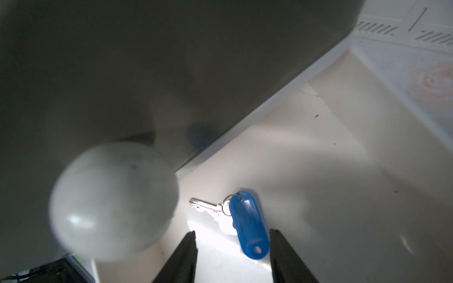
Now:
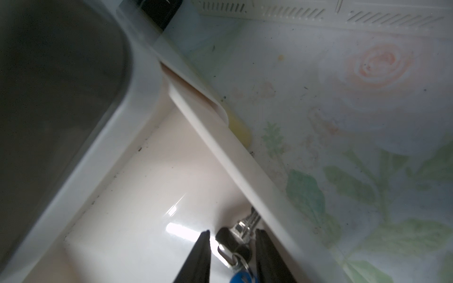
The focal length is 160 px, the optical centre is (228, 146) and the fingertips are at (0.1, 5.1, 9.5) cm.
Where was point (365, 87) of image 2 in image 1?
[428, 96]
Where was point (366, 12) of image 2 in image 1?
[437, 32]
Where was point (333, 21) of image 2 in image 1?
[401, 38]
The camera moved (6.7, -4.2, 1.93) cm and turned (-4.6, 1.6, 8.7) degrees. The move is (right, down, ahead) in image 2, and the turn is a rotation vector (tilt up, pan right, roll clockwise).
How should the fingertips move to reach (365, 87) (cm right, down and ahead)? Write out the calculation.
In image 1: (428, 96)
Lens distortion: small
With the camera's turn undone = (428, 96) rotated by (4.6, -1.6, -8.7) degrees = (413, 54)
Parallax in x = 413 − 365 = 48 px
Pixels from centre = 413 − 228 = 185 px
Depth = (focal length × move right − pixels from centre × move ahead) ÷ parallax = (160 × 6.7 − 185 × 1.93) ÷ 48 = (1072 − 357.05) ÷ 48 = 714.95 ÷ 48 = 14.9 cm
Right of the camera ≈ 12.9 cm
Down from the camera ≈ -5.2 cm
Offset = (right, down, depth) − fingertips = (12.9, -5.2, 14.9) − (0.1, 5.1, 9.5) = (12.8, -10.3, 5.4) cm
Between the fingers? no
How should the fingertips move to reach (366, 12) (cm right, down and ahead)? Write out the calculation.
In image 1: (437, 32)
Lens distortion: small
With the camera's turn undone = (437, 32) rotated by (4.6, -1.6, -8.7) degrees = (418, -16)
Parallax in x = 418 − 366 = 52 px
Pixels from centre = 418 − 228 = 190 px
Depth = (focal length × move right − pixels from centre × move ahead) ÷ parallax = (160 × 6.7 − 190 × 1.93) ÷ 52 = (1072 − 366.7) ÷ 52 = 705.3 ÷ 52 = 13.6 cm
Right of the camera ≈ 11.8 cm
Down from the camera ≈ -10.8 cm
Offset = (right, down, depth) − fingertips = (11.8, -10.8, 13.6) − (0.1, 5.1, 9.5) = (11.7, -15.9, 4.1) cm
Between the fingers? no
